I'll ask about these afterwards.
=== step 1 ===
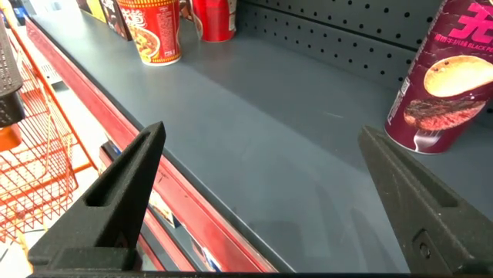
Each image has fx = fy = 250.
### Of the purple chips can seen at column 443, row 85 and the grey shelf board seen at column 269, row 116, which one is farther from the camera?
The grey shelf board

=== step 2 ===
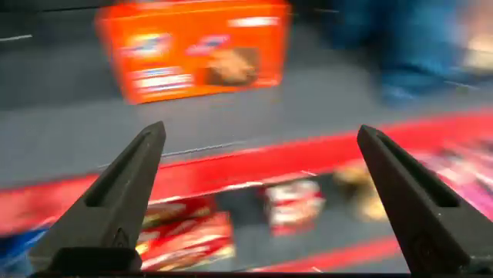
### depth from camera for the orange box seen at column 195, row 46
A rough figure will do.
Roughly 27 centimetres

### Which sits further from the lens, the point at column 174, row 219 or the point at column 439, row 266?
The point at column 174, row 219

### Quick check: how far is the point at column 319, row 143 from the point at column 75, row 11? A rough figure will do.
Roughly 41 centimetres

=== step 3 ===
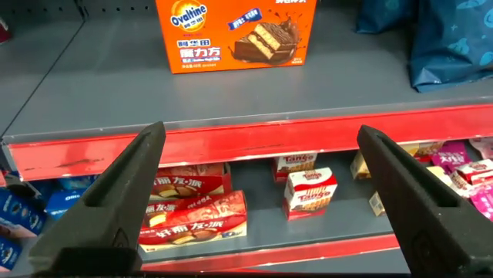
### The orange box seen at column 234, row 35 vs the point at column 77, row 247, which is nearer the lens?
The point at column 77, row 247

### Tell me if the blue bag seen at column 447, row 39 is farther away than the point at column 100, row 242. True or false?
True

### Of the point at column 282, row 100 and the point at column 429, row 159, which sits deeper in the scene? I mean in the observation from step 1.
The point at column 282, row 100

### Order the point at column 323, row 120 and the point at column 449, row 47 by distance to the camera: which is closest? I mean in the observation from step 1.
The point at column 449, row 47

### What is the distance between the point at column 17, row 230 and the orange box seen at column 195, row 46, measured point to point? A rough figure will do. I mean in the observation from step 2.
Roughly 25 centimetres

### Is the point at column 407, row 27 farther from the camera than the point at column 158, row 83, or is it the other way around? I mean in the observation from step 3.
The point at column 407, row 27

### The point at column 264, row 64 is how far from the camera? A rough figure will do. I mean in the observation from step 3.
Roughly 33 centimetres

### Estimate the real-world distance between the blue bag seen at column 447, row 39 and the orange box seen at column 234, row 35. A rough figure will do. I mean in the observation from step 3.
Roughly 24 centimetres

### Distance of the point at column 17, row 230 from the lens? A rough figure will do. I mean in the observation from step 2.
Roughly 24 centimetres

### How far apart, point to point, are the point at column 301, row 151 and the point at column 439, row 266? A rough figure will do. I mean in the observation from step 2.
Roughly 20 centimetres

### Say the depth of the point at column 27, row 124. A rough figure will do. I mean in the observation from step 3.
Roughly 27 centimetres

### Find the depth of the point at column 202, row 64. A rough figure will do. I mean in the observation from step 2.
Roughly 29 centimetres

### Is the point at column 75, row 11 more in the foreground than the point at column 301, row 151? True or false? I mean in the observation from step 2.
False

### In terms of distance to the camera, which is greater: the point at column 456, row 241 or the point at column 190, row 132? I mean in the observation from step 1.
The point at column 190, row 132

